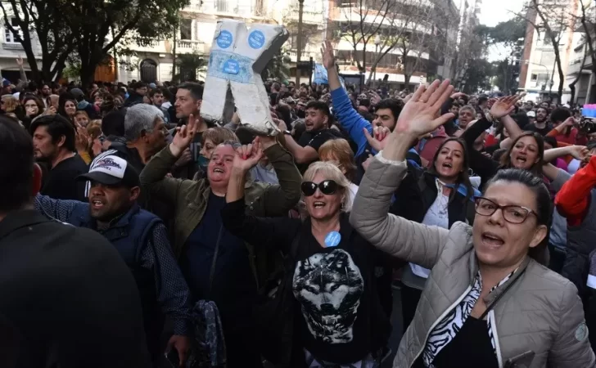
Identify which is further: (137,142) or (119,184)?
(137,142)

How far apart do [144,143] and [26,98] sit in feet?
16.3

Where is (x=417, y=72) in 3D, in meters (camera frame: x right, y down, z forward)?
(14.58, -13.59, 57.50)

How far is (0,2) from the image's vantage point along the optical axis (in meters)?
18.1

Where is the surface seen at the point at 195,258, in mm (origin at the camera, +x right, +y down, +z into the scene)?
(-620, 447, 2852)

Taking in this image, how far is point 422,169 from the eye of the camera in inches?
153

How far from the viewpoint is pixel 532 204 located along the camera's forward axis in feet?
6.18

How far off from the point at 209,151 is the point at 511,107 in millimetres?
3143

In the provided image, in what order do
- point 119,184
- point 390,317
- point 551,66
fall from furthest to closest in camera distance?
point 551,66 → point 390,317 → point 119,184

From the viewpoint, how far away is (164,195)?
10.2 ft

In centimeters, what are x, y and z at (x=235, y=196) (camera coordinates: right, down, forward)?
(-34, 7, 260)

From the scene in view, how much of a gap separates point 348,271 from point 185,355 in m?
1.06

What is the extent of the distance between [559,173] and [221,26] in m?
3.08

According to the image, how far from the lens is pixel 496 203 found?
1.90m

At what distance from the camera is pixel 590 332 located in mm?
2930

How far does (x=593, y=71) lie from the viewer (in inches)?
779

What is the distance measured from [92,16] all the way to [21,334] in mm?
19031

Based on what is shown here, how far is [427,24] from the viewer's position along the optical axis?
3266 cm

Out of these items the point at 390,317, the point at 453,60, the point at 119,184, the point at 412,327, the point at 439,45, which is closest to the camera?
the point at 412,327

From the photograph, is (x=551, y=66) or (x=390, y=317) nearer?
(x=390, y=317)

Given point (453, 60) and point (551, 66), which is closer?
point (453, 60)

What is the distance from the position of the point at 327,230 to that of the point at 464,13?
218ft

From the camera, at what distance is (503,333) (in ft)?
5.82
